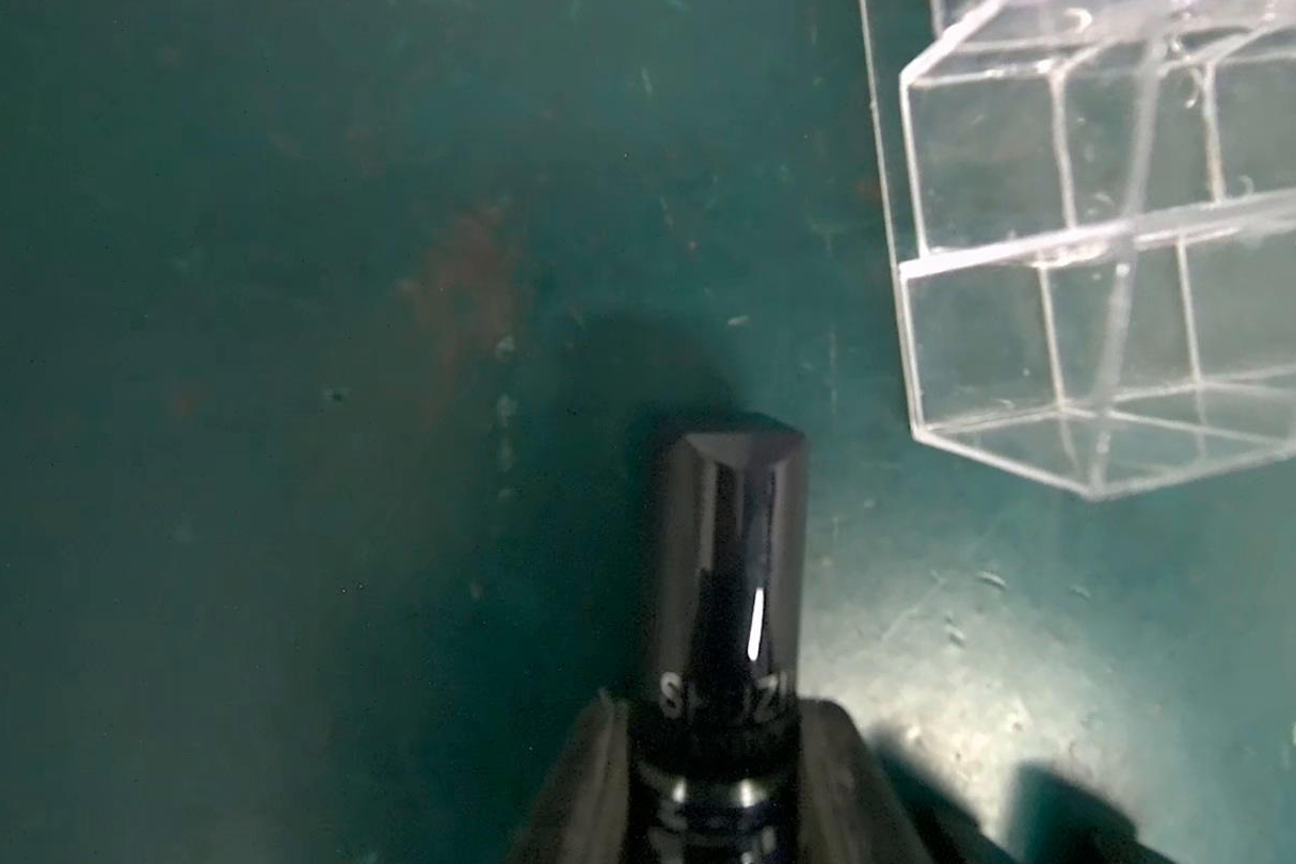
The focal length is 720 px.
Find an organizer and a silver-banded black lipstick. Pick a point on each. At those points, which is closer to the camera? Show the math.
Organizer: pixel (1221, 149), depth ≈ 11.3 cm
Silver-banded black lipstick: pixel (717, 705), depth ≈ 7.8 cm
Depths: 7.8 < 11.3
Closer: silver-banded black lipstick
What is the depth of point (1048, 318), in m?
0.11
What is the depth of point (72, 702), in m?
0.08
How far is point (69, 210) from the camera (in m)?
0.08
